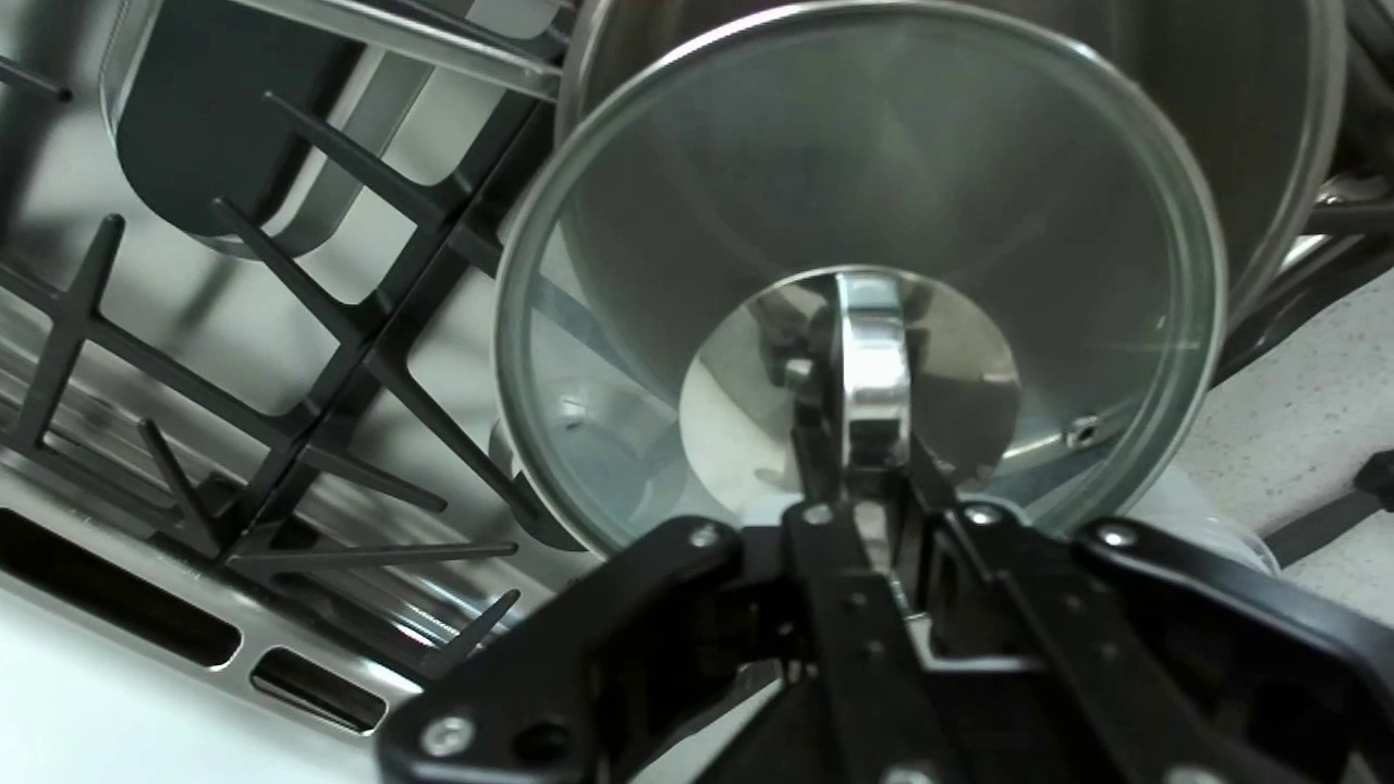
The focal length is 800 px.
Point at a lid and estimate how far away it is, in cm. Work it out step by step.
Location: (902, 137)
Endpoints: (498, 287), (1222, 253)
Apparent span = sqrt((1222 - 498)^2 + (287 - 253)^2) = 725 px
Actual span: about 15.6 cm
Distance from the camera = focal length * actual span / apparent span = 800 * 15.6 / 725 = 17.2 cm
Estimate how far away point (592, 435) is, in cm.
19.6
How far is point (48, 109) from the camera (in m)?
0.370
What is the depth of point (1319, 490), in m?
0.393
